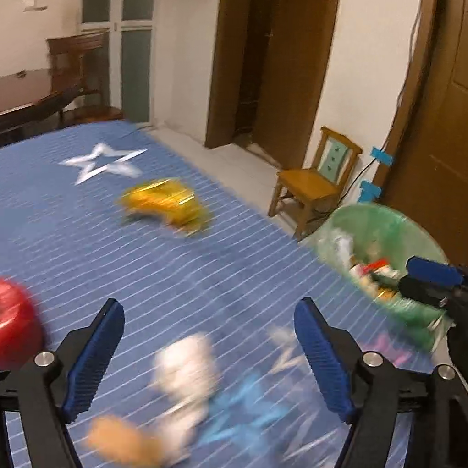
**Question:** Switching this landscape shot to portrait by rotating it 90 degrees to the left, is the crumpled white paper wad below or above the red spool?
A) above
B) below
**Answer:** A) above

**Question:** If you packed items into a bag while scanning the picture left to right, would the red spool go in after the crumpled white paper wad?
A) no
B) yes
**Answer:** A) no

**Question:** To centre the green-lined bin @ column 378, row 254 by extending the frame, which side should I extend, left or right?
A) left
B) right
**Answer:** B) right

